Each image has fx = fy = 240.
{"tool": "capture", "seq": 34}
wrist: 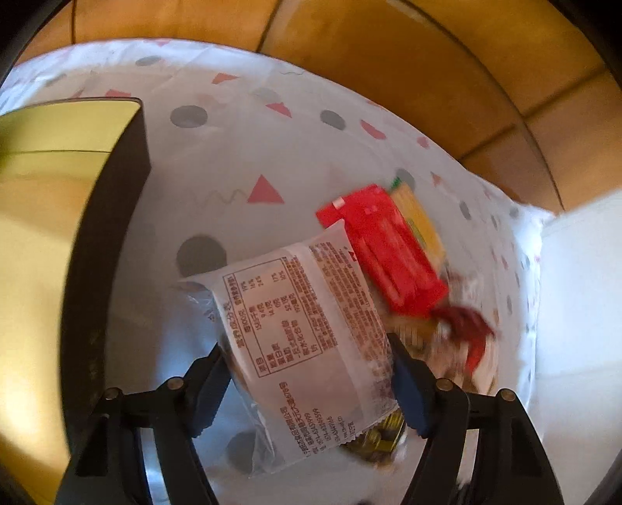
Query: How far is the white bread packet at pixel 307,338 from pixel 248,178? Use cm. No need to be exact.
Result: 12 cm
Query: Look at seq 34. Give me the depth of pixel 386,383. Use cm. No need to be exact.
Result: 9 cm
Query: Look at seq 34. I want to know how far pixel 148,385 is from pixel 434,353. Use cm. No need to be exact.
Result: 18 cm
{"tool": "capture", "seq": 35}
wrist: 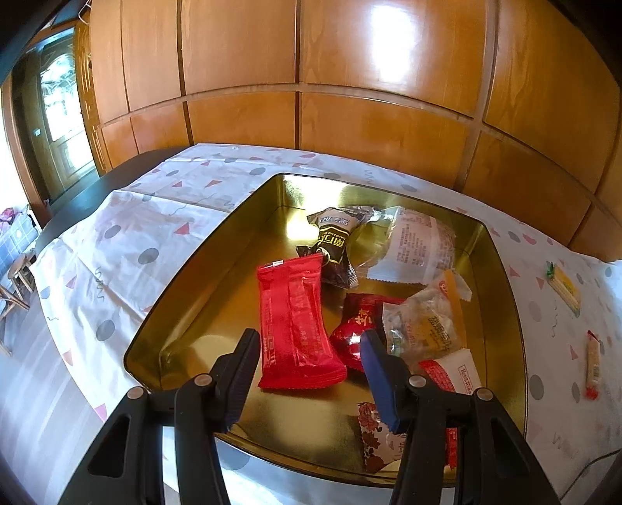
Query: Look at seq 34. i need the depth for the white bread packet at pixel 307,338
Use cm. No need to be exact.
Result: 8 cm
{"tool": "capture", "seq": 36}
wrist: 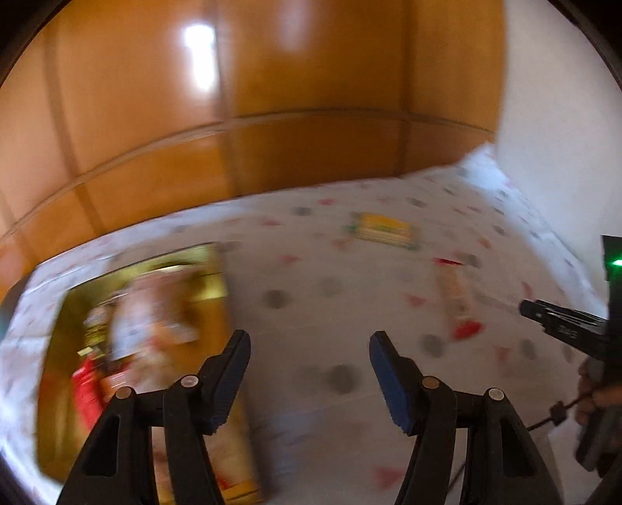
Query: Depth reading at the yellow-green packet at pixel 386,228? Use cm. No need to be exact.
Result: 34 cm
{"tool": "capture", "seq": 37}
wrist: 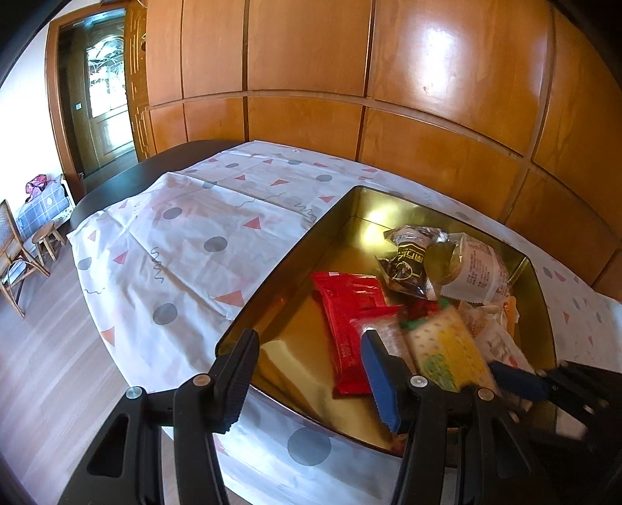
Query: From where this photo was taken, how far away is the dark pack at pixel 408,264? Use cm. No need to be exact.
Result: 22 cm
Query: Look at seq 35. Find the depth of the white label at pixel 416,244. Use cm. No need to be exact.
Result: 19 cm
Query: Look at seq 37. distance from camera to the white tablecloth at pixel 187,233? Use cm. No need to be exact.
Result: 29 cm
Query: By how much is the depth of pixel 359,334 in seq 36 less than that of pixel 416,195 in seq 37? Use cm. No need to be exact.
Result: 17 cm
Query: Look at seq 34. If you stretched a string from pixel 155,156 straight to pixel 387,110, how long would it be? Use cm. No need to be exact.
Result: 30 cm
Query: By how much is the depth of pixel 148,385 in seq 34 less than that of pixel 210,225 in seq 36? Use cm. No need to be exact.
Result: 29 cm
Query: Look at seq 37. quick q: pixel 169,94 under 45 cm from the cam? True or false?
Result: False
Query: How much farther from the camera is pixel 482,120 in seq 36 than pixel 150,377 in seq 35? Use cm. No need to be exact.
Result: 30 cm
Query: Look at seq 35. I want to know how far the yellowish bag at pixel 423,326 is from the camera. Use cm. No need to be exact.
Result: 16 cm
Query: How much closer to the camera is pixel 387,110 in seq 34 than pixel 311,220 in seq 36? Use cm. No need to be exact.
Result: 12 cm
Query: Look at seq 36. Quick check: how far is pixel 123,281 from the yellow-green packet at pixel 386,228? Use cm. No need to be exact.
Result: 38 cm
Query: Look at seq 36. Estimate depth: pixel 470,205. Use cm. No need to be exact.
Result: 44 cm
